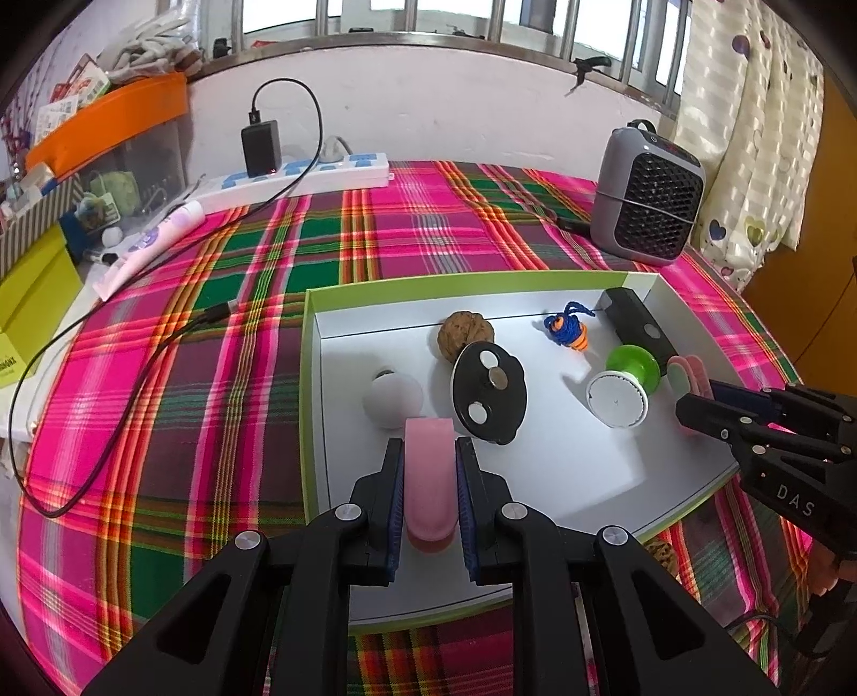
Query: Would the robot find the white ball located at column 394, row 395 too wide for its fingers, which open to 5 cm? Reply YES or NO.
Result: NO.
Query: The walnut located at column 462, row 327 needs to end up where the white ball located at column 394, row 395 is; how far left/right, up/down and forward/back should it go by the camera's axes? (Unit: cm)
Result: 3.0 cm left, 3.0 cm down, 2.5 cm back.
